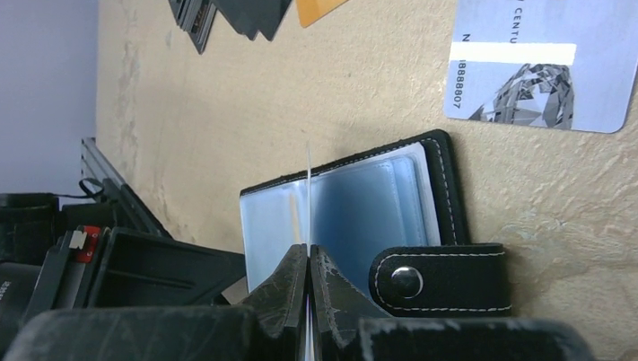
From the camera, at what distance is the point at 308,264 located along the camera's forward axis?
0.387ft

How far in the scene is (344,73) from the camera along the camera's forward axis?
0.600ft

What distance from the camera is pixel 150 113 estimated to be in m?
0.413

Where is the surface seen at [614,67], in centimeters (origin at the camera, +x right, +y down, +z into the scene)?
(7.7, -3.0, 10.2)

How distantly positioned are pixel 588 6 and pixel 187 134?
11.47 inches

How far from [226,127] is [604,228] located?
0.752 feet

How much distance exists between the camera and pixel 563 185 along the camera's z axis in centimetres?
11.3

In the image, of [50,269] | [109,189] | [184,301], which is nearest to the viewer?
[50,269]

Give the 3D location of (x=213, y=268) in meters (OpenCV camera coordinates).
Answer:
(-0.064, 0.053, 0.233)

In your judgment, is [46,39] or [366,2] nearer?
[366,2]

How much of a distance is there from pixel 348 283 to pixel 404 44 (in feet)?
0.333

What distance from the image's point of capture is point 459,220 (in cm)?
13.5

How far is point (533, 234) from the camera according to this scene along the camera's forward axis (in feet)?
0.391

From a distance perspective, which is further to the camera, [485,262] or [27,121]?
[27,121]

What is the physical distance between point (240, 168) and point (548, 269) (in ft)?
0.631

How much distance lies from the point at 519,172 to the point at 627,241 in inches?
1.31

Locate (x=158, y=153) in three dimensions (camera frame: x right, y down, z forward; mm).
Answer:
(-164, -28, 396)

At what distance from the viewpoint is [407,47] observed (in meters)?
0.154

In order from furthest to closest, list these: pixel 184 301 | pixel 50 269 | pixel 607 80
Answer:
pixel 184 301, pixel 50 269, pixel 607 80

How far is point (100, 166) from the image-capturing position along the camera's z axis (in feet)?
2.003

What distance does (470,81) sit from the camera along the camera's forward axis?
133 millimetres

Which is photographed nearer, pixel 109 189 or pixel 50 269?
pixel 50 269

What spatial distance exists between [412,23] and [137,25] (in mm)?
391
